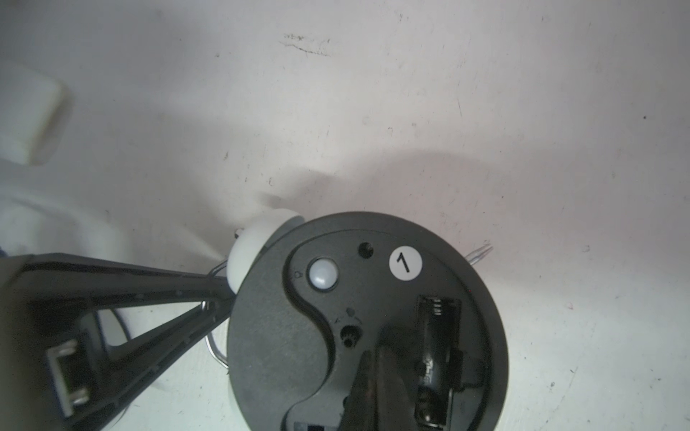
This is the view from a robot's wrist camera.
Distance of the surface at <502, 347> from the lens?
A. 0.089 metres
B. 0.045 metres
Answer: A
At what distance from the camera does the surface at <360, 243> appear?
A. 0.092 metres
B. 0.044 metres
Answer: A
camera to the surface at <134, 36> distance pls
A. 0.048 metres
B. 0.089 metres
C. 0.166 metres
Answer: C
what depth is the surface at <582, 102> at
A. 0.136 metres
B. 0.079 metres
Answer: A
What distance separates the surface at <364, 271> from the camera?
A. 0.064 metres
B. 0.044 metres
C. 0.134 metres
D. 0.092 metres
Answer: D
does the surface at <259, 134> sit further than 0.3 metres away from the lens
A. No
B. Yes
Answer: A
